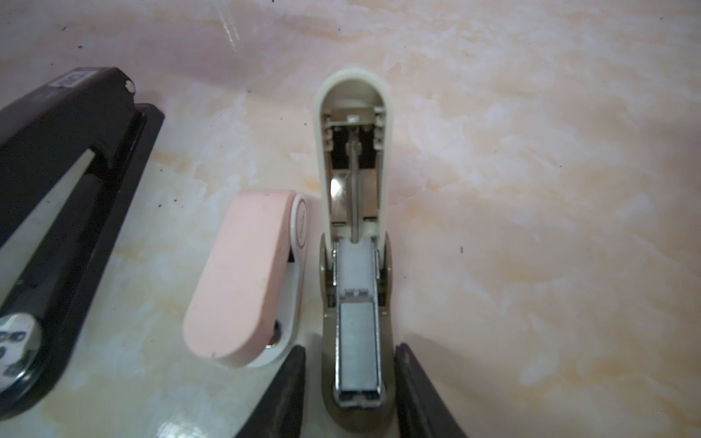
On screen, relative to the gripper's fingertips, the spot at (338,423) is lower.
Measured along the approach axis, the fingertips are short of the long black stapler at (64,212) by 4.0 cm.
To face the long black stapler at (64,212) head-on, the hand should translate 12.7 cm to the left and 4.1 cm up.
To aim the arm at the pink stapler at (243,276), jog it 3.2 cm to the left and 3.7 cm up.
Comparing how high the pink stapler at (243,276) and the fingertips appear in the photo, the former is higher.
